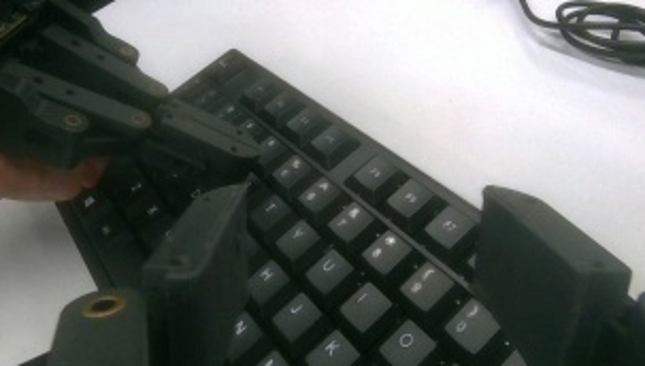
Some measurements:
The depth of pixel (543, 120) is 0.210 m.
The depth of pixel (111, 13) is 0.374 m.
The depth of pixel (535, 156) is 0.199 m.
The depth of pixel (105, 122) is 0.158 m.
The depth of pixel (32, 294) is 0.214 m.
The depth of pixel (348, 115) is 0.240 m.
